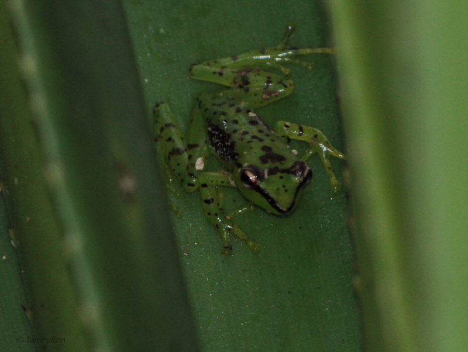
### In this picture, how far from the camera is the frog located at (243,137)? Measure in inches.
The frog located at (243,137) sits about 4.4 inches away.

